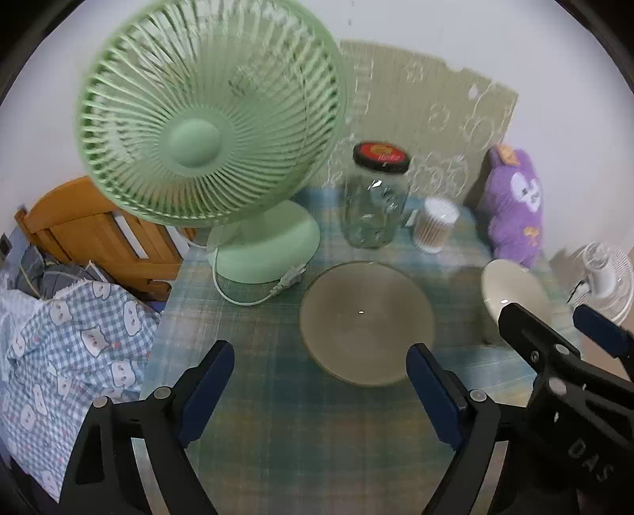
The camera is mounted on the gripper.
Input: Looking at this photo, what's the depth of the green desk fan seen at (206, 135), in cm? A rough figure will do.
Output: 12 cm.
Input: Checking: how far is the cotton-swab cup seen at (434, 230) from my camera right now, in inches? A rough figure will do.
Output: 12 in.
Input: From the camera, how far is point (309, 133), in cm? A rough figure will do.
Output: 15 cm.
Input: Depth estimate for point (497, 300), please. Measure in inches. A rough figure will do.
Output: 10 in.
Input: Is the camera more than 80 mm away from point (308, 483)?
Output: Yes.
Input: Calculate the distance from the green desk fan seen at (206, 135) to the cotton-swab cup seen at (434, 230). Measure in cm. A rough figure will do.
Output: 31 cm.
